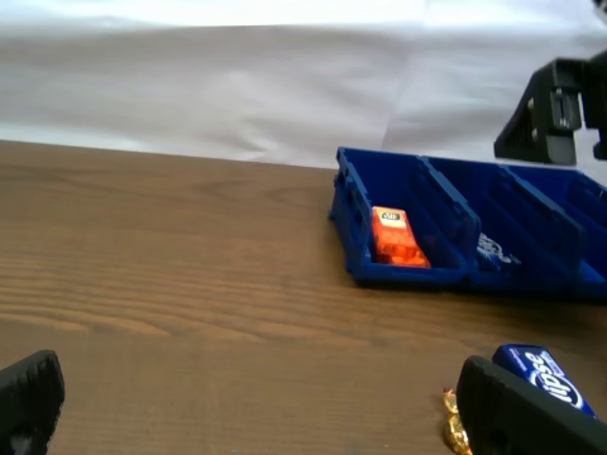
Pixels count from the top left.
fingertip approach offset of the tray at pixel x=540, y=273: 11.1 inches
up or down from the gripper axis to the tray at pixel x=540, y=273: down
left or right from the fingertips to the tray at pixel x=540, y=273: right
